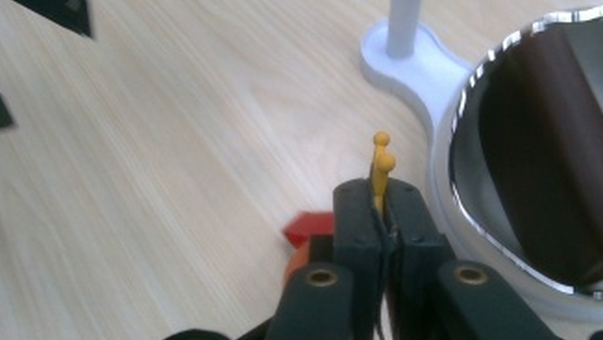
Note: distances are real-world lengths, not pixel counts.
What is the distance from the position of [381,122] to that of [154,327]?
0.20 m

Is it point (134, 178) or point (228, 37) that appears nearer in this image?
point (134, 178)

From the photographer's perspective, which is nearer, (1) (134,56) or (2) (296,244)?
(2) (296,244)

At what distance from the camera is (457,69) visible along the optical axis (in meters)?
0.28

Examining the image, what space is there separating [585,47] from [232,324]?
232 millimetres

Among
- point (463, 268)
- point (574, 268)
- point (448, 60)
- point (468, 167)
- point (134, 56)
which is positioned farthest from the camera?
point (134, 56)

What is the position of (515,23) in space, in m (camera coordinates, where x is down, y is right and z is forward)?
(-0.118, 0.172, 0.313)

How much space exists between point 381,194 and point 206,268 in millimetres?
182

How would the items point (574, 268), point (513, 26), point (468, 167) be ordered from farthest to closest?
point (513, 26) > point (468, 167) > point (574, 268)

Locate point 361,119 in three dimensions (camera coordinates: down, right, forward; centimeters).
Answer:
(-3.6, 4.3, 28.7)

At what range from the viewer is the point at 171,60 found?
0.33m

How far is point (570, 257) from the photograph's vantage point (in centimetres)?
15.3

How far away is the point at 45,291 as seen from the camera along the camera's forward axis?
258mm

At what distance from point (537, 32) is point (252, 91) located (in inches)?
7.82

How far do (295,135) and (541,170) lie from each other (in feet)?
0.55

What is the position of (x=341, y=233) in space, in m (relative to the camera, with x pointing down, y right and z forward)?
(0.013, 0.008, 0.079)

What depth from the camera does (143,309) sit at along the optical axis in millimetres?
244

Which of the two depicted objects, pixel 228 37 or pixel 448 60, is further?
pixel 228 37

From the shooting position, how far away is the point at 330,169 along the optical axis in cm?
27.1

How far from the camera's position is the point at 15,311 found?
0.25m

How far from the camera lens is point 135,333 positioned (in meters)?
0.24

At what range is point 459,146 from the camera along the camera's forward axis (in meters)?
0.18

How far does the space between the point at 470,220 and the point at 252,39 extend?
0.23m
